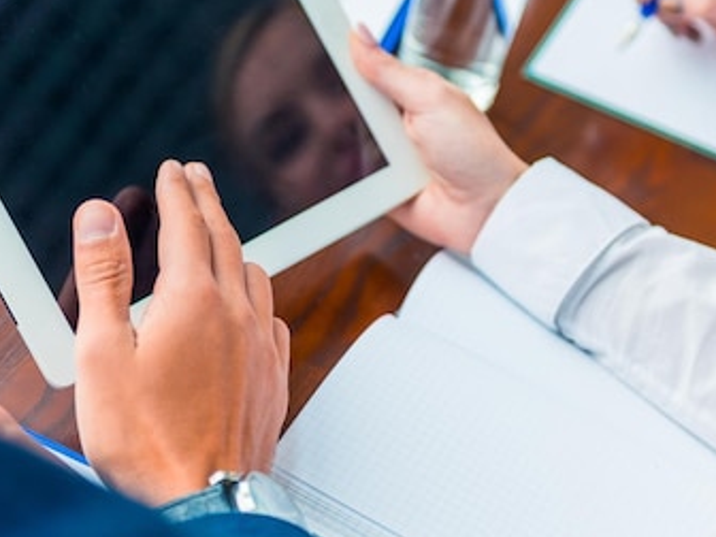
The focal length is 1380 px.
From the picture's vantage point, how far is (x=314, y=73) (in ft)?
3.07

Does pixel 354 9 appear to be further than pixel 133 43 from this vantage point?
Yes

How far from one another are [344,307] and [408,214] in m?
0.09

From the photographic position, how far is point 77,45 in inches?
32.9

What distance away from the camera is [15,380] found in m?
0.83

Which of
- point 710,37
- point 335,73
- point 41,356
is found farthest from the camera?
point 710,37

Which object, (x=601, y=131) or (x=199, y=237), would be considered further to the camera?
(x=601, y=131)

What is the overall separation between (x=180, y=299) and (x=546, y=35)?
0.48 meters

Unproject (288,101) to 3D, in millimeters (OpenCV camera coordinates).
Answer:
(-46, -111, 914)

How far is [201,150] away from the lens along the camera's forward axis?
2.84 ft

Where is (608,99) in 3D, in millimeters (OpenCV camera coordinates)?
(201, -136, 1099)

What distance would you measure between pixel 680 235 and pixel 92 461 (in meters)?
0.50

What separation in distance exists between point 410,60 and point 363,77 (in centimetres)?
11

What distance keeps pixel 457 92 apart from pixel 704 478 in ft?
1.02

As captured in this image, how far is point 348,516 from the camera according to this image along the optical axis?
0.80 meters

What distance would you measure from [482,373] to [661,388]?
5.2 inches

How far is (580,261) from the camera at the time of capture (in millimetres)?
943

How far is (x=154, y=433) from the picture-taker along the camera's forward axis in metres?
0.74

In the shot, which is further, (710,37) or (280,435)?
(710,37)

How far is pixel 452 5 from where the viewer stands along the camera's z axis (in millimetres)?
1025

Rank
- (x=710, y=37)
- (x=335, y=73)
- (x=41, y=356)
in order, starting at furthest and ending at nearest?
1. (x=710, y=37)
2. (x=335, y=73)
3. (x=41, y=356)

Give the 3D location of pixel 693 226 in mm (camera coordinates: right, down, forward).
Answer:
(254, -31, 1038)

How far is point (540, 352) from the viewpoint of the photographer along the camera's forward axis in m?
0.93
